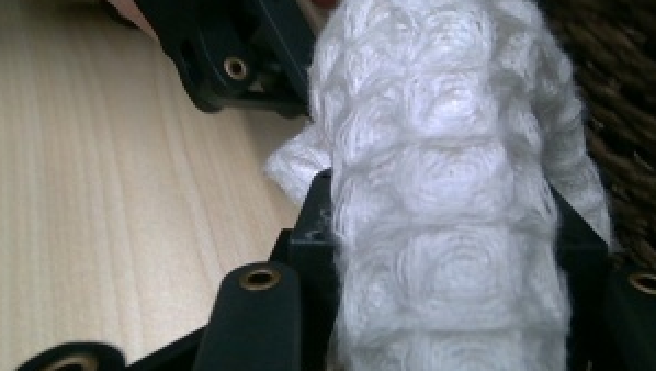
### What is the depth value of the cloth at x=442, y=124? I need it in millimetres.
64

### Quick one: depth of pixel x=358, y=84? I need it in millimetres.
73

### How far from the camera would you say pixel x=367, y=185 is? I need it in millimetres.
69

### Is the separation between pixel x=466, y=196 and the camera under 30 mm? (Y/N)
N

### Depth of pixel x=112, y=121 from the viewer? I need it in millimetres.
181

### How much distance lies between the cloth at x=442, y=124 and pixel x=457, y=257, point to point? I need it in millimetres.
18

### Are the camera and pixel x=457, y=257 separated by more than 31 mm? (Y/N)
Y

